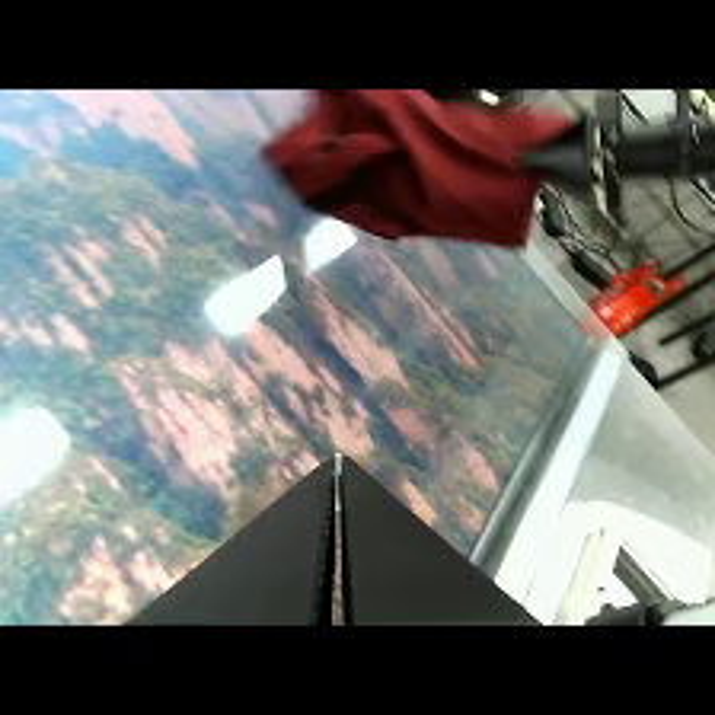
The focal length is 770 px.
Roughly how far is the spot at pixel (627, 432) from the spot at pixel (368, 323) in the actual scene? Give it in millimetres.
~455 mm
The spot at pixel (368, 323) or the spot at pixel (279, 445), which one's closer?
the spot at pixel (279, 445)
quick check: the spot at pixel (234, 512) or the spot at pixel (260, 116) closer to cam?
the spot at pixel (234, 512)
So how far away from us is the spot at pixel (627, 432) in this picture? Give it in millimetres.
~1062 mm
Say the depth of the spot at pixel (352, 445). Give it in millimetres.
~731 mm
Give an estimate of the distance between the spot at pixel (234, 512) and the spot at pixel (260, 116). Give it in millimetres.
~497 mm
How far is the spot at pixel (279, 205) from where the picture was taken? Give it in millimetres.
~839 mm
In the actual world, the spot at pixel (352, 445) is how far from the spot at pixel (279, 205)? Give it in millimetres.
~284 mm
